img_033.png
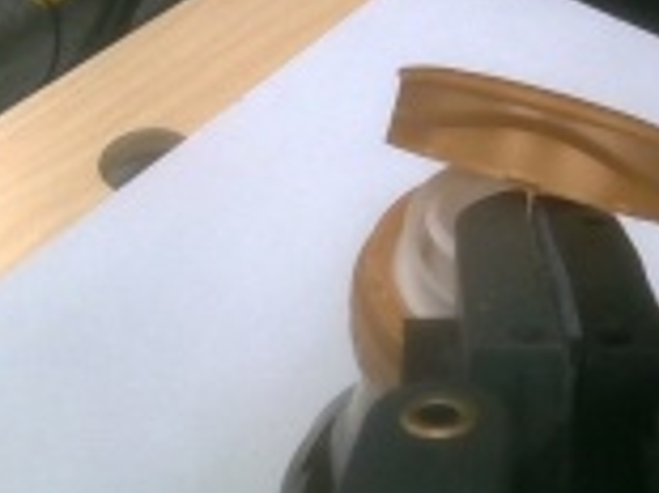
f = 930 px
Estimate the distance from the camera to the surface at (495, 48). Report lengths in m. 0.531 m.
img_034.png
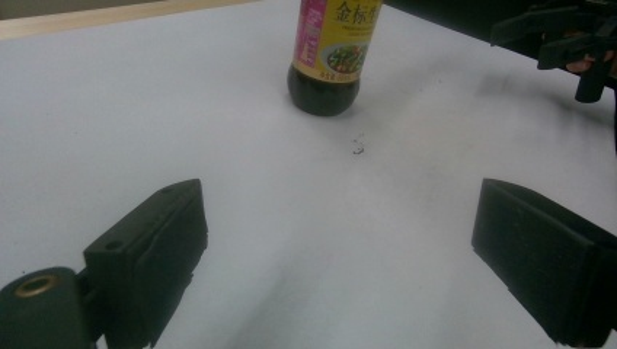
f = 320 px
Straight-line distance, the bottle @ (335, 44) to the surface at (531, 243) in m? 0.201 m.
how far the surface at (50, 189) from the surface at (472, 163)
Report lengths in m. 0.306 m.
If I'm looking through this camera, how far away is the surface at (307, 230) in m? 0.191 m.
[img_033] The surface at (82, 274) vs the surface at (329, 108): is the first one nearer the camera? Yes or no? Yes.
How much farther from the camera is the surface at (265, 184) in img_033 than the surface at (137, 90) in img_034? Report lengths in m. 0.189 m.
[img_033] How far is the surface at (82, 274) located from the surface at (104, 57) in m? 0.178 m.
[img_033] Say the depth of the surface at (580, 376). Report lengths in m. 0.079 m.
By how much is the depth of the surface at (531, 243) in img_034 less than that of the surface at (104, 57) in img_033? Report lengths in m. 0.472 m.
